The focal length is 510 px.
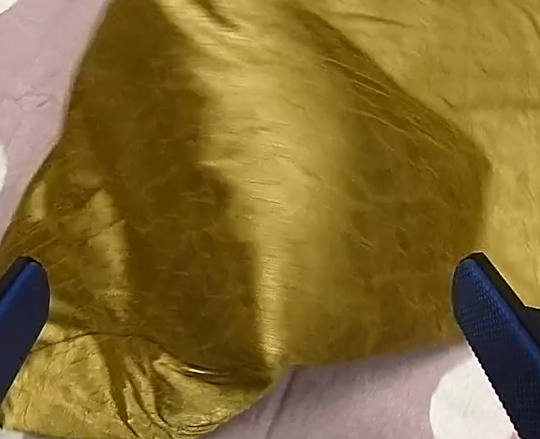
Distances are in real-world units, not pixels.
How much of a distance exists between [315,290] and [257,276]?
0.066ft

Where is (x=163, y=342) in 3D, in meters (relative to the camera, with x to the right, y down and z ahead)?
(-0.047, 0.058, 0.223)

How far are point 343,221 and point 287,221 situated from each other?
0.075 feet

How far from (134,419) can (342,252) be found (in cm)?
15.5

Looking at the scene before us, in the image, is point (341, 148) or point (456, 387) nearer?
point (341, 148)

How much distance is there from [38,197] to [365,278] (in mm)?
194

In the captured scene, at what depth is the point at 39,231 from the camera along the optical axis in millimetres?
266

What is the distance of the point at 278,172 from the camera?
17.5 cm

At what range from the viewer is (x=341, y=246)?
17.7cm

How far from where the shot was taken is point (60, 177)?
0.27 metres

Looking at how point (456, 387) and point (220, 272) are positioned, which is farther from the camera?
point (456, 387)

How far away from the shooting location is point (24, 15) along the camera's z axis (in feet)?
0.98

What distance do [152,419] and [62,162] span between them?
0.15 m

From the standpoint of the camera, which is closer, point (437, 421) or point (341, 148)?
point (341, 148)

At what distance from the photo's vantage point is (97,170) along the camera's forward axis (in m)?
0.25

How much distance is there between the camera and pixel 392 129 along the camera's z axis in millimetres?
206

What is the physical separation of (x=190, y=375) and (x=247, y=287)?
0.296 feet

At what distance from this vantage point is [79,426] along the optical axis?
0.823ft

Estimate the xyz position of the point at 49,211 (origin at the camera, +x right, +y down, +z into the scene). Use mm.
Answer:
(-124, 0, 266)

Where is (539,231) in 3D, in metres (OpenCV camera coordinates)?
(0.156, 0.014, 0.264)

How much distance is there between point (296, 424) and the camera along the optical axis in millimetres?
265
